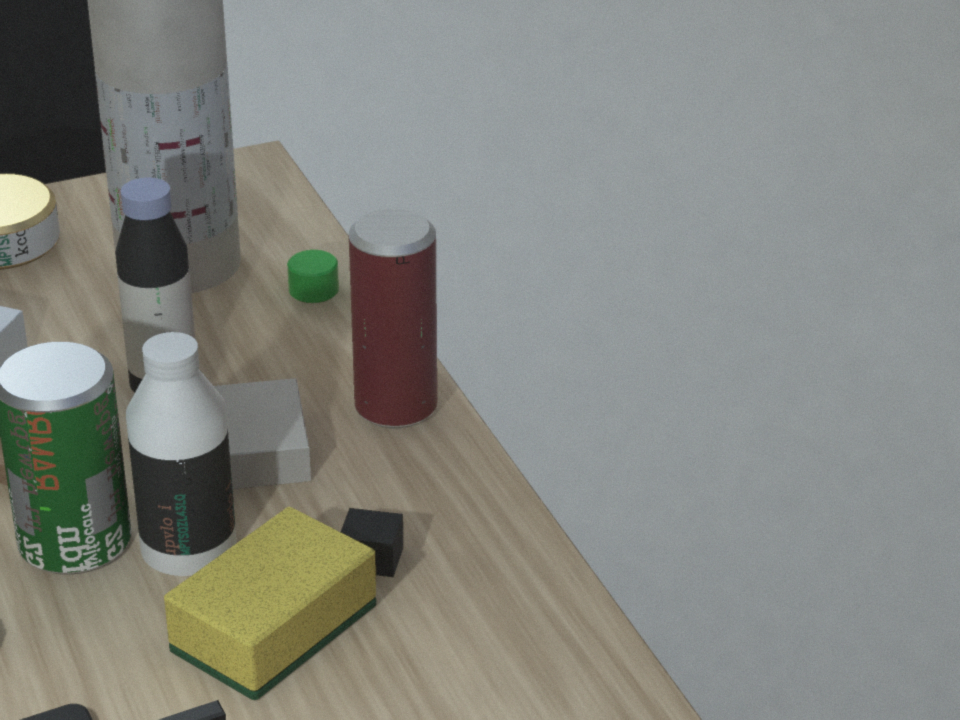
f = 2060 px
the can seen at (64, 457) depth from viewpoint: 3.7 feet
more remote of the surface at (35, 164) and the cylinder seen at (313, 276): the surface at (35, 164)
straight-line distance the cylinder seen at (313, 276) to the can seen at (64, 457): 1.1 feet
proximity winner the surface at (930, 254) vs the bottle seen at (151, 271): the bottle seen at (151, 271)
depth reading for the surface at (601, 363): 8.2 feet
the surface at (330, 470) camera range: 4.2 feet
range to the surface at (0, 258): 4.8 feet
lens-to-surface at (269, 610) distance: 3.6 feet
